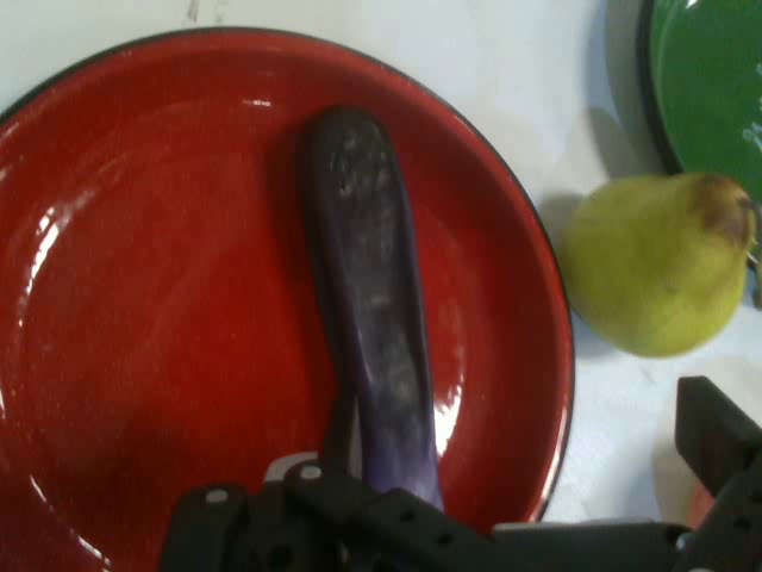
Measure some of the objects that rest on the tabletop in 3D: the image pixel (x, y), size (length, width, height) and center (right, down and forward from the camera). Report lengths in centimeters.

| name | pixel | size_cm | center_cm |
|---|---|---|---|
| green pear | [656, 266] | [7.3, 3.8, 9.2] | [10.6, -0.6, 29.9] |

